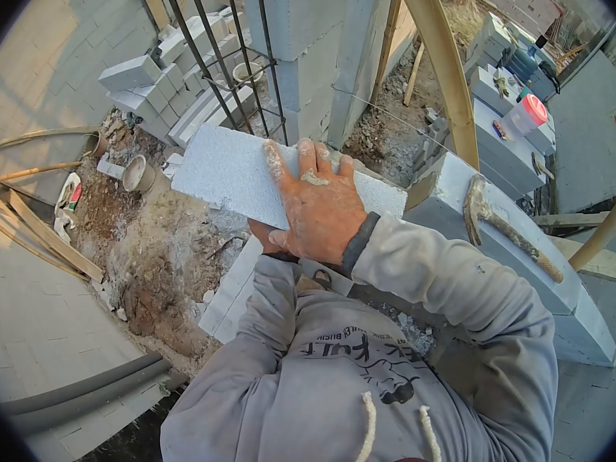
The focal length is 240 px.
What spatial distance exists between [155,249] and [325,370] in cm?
175.3

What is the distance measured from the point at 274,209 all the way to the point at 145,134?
88.32 inches

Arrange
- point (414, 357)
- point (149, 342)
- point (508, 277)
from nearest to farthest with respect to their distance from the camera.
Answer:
point (508, 277)
point (414, 357)
point (149, 342)

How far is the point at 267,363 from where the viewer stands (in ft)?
0.941

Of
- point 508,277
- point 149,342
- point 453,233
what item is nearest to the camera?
point 508,277

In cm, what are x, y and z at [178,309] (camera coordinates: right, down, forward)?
(-94.5, 57.2, 147.2)

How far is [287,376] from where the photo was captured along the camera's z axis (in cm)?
21.6

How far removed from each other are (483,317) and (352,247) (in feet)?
0.488

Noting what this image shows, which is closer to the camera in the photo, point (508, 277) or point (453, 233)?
point (508, 277)

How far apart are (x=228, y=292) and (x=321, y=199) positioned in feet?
3.206

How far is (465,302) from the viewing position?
0.177 meters

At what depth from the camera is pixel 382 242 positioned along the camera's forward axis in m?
0.195

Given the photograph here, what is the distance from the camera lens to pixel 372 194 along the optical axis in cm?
28.6

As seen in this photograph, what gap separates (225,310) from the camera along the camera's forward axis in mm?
1038

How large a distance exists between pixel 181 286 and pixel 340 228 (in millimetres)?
1641

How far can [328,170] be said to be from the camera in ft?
0.833

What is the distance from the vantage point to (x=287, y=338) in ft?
1.208

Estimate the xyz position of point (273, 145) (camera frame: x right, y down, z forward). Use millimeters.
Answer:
(-41, -99, 262)

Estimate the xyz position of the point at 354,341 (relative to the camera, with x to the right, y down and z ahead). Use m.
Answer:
(0.066, 0.160, 0.311)

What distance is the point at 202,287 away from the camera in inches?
57.44

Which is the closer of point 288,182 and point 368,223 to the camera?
point 368,223

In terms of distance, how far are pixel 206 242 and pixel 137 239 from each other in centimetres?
69.1
